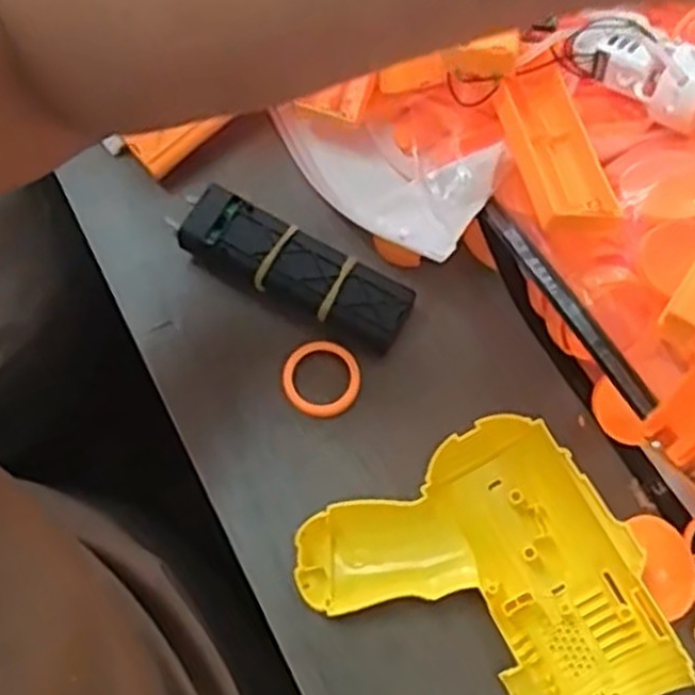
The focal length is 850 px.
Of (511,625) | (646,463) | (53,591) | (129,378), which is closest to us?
(53,591)

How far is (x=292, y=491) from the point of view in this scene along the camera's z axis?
0.380 metres

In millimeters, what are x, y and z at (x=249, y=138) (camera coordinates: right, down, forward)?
(-49, -106, 436)

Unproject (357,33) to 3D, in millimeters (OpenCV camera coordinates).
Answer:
(3, -72, 199)

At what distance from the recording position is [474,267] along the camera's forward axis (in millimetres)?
415

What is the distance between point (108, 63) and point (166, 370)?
7.73 inches

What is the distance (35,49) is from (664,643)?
30.6cm

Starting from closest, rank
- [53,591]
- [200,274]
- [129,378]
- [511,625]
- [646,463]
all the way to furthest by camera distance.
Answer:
1. [53,591]
2. [511,625]
3. [646,463]
4. [200,274]
5. [129,378]

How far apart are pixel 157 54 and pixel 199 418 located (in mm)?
209

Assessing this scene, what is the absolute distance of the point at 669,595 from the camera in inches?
13.72

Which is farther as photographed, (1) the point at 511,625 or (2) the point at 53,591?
(1) the point at 511,625

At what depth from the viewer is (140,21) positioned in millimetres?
209

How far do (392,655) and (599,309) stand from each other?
0.562ft

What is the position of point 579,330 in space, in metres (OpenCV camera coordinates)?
(0.104, -0.007, 0.377)

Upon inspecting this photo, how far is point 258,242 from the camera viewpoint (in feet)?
1.307

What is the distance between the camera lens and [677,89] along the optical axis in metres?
0.370

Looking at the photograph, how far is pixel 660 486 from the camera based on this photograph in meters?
0.375

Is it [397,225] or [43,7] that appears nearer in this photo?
[43,7]

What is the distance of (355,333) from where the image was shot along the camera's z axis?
1.293 feet

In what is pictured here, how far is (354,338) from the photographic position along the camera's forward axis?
396 mm

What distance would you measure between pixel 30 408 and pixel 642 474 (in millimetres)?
375

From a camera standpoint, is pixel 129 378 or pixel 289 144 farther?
pixel 129 378

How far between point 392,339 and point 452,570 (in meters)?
0.111
